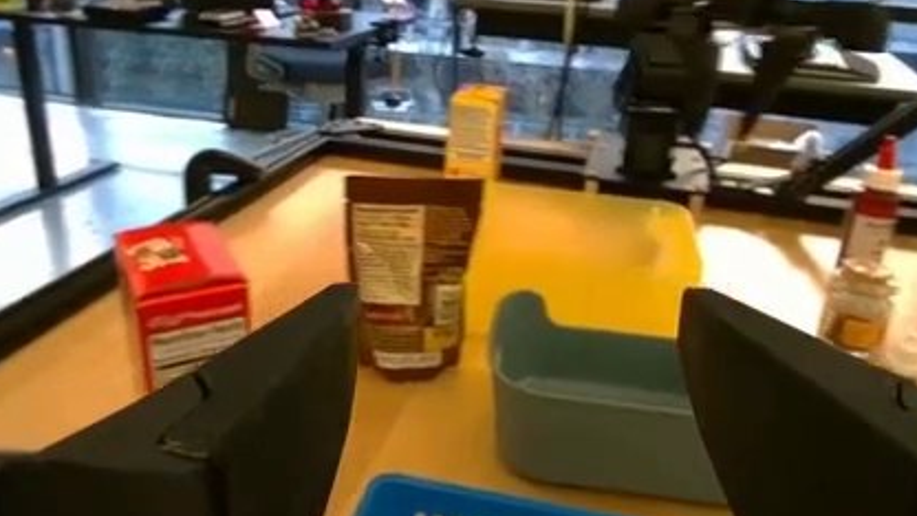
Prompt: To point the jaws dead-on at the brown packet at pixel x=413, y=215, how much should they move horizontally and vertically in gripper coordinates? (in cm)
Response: Left: 3.3 cm; down: 9.3 cm.

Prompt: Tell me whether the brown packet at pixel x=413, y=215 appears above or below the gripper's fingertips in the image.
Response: Above.

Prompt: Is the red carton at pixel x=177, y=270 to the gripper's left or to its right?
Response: Left.

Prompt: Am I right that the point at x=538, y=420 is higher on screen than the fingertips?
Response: No.

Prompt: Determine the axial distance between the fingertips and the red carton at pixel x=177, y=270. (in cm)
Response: Around 15.7 cm.

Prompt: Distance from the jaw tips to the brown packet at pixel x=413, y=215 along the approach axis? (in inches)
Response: Around 10.9 in.

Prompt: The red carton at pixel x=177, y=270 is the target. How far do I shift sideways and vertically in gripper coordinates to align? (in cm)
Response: Left: 11.9 cm; down: 6.9 cm.

